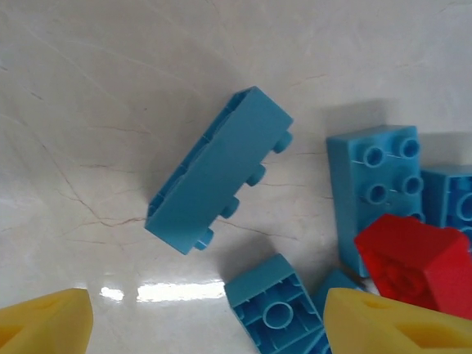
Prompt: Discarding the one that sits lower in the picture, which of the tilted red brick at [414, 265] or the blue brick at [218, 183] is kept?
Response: The blue brick

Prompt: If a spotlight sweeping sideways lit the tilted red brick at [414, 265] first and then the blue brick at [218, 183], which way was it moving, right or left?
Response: Left

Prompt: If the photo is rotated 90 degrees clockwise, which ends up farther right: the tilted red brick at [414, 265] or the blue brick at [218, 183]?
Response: The blue brick

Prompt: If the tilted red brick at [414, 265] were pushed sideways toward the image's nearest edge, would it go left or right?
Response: Right

